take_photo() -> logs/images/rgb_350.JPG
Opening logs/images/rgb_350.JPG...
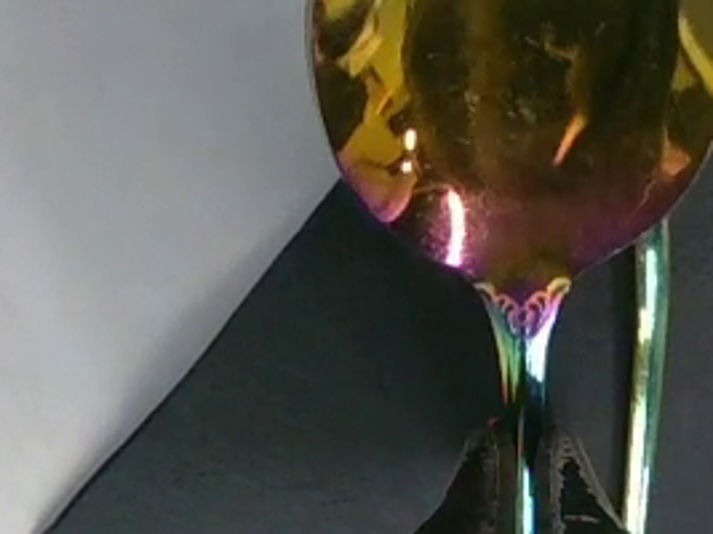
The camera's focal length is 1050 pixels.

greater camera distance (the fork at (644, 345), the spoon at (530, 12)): The fork.
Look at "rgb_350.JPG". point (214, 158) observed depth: 131 millimetres.
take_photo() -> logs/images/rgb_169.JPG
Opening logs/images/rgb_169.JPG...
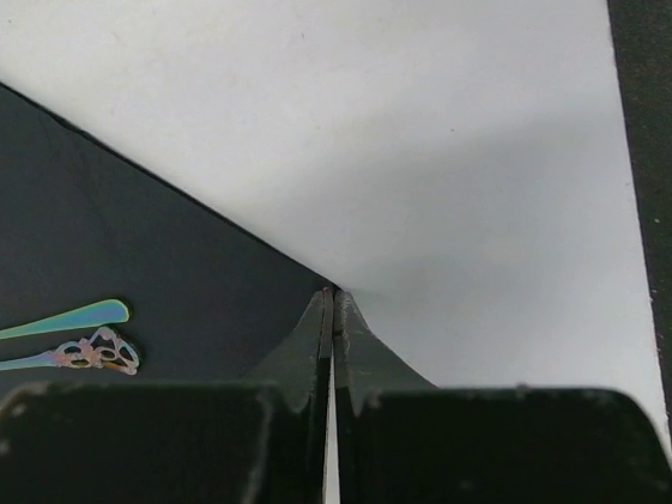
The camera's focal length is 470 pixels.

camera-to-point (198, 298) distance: 176 millimetres.
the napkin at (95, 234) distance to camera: 184 millimetres.
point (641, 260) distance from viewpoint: 115 millimetres.
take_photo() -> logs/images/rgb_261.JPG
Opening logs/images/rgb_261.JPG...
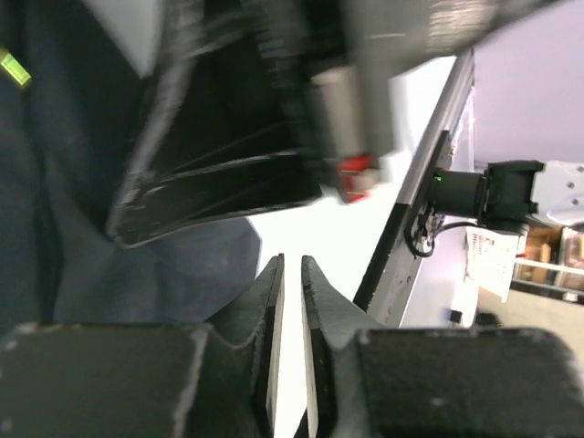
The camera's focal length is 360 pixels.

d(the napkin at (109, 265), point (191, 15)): 102 millimetres.
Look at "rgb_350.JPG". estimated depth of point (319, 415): 150 millimetres.
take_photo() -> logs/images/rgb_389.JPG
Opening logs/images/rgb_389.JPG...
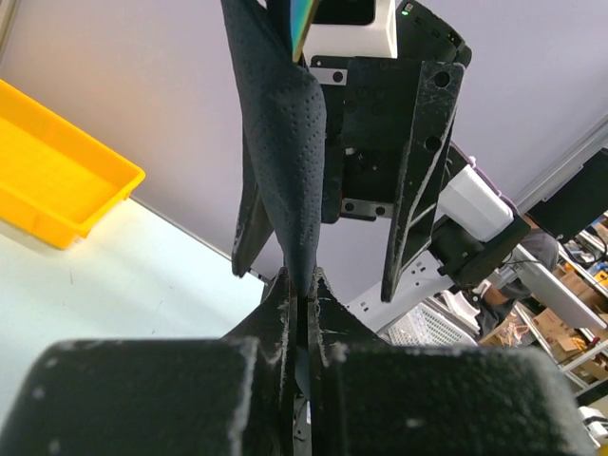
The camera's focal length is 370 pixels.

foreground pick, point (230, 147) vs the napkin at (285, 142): The napkin at (285, 142).
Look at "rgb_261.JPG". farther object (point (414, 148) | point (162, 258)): Point (414, 148).
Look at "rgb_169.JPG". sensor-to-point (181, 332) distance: 187 millimetres.
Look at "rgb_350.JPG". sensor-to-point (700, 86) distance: 110 millimetres.
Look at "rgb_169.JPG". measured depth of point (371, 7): 116 millimetres.
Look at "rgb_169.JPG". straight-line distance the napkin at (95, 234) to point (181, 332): 52 millimetres.
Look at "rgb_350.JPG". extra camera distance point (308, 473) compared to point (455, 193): 39 millimetres.
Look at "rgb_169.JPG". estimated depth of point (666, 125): 103 millimetres.
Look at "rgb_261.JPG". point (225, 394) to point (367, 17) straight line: 80 millimetres.
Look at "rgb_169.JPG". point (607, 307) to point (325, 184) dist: 84 millimetres.
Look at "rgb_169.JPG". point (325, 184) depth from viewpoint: 140 millimetres.
